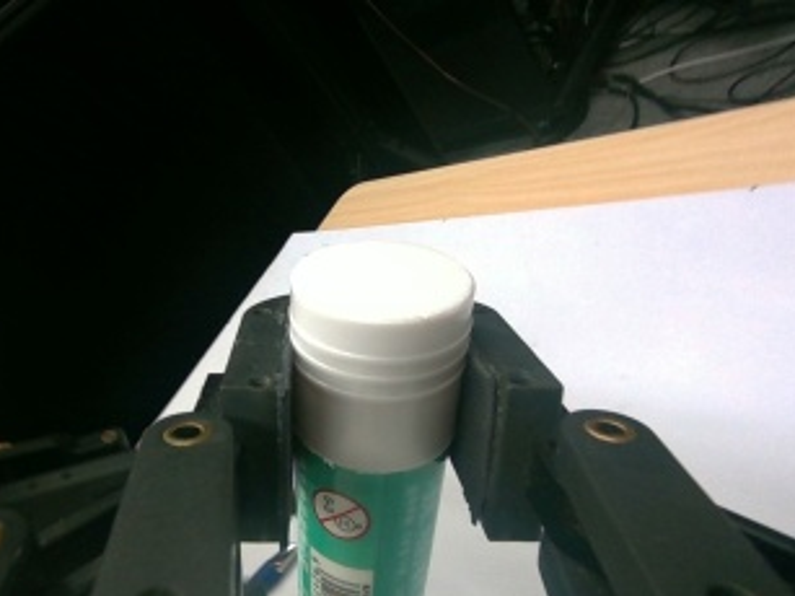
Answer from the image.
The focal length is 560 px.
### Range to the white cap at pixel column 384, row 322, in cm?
I'd estimate 8 cm.

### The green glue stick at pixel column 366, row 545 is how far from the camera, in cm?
9 cm from the camera.

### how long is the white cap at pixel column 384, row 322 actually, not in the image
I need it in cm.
4 cm.

